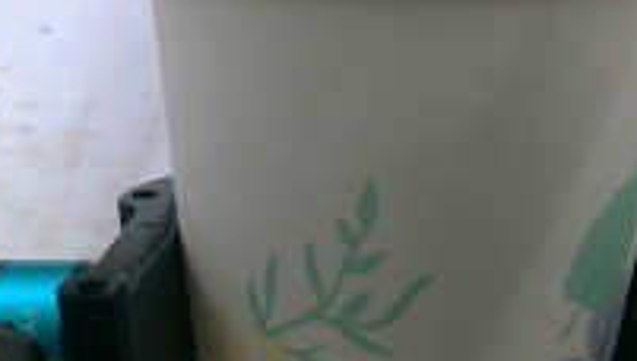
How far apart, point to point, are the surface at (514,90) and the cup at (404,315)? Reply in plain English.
My estimate is 1.0 inches.
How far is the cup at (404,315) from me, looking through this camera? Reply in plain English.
The cup at (404,315) sits about 2.7 inches away.
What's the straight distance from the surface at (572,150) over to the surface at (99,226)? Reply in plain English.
6.6 inches
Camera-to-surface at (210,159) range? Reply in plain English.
2.9 inches, roughly.
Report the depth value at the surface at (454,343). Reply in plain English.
Looks like 2.7 inches.
